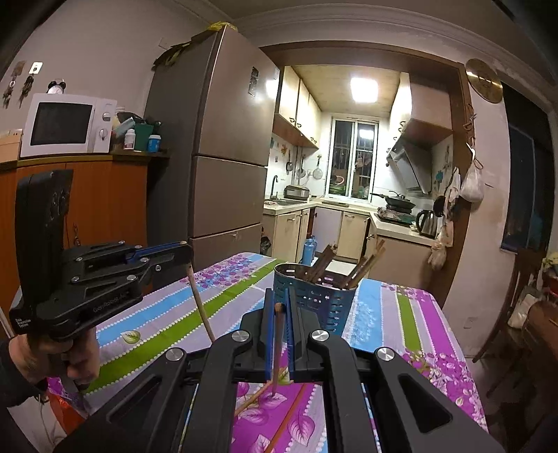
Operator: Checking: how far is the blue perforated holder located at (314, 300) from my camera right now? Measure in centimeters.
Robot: Approximately 34.5 cm.
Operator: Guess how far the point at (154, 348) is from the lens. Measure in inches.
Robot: Approximately 11.8 in.
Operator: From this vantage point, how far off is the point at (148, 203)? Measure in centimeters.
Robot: Approximately 99.0 cm.
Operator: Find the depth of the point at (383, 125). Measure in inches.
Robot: Approximately 110.0 in.
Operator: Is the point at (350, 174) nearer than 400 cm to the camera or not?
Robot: Yes.
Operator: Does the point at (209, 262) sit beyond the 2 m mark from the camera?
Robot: No.
